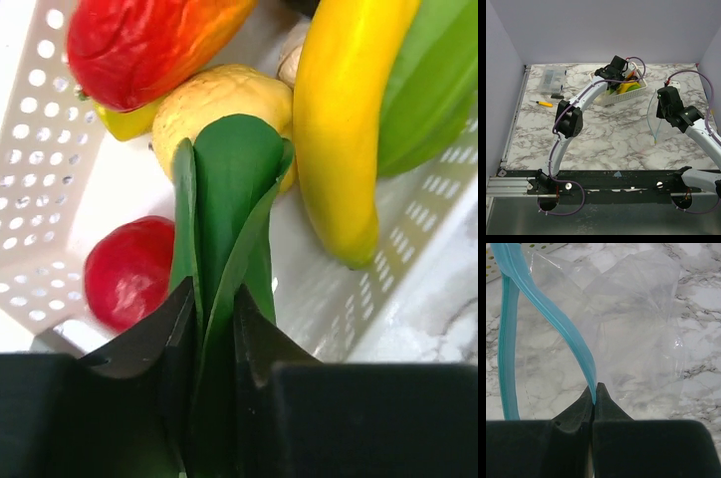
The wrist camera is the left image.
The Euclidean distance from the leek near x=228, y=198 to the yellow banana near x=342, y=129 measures 0.061 metres.
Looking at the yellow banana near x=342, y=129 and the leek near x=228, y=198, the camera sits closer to the leek.
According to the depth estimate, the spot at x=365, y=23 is 0.143 metres from the camera.
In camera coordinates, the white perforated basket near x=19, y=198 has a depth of 0.230 metres.
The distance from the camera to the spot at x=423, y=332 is 0.232 metres.
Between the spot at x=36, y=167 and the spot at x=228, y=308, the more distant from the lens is the spot at x=36, y=167.
